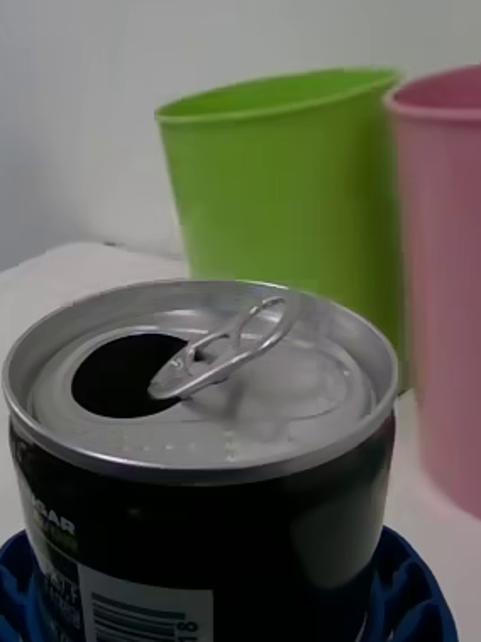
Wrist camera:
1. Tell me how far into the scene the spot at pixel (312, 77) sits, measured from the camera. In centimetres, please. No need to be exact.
50
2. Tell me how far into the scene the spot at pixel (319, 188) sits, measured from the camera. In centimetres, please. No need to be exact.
40
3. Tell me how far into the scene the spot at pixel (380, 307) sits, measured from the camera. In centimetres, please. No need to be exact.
45
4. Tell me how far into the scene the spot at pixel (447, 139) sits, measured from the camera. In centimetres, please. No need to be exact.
29
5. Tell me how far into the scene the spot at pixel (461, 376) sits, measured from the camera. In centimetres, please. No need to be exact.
35
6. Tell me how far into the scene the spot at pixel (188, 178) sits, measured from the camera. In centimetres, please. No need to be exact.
42
